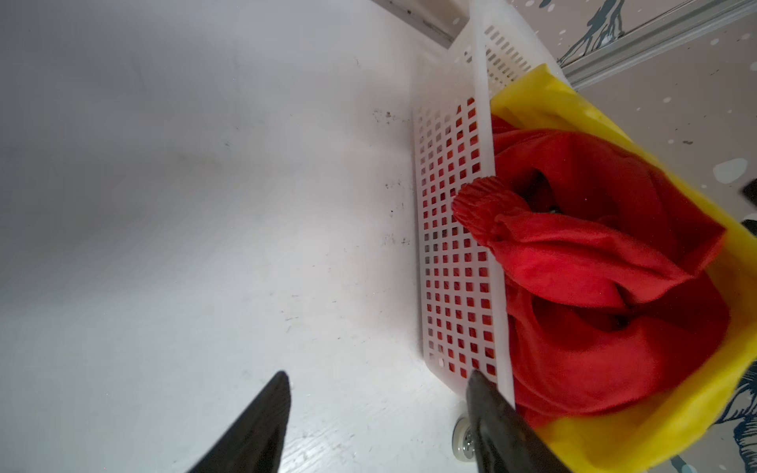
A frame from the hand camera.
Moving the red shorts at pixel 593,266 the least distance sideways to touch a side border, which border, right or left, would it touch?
Right

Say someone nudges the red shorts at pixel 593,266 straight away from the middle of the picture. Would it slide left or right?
Right

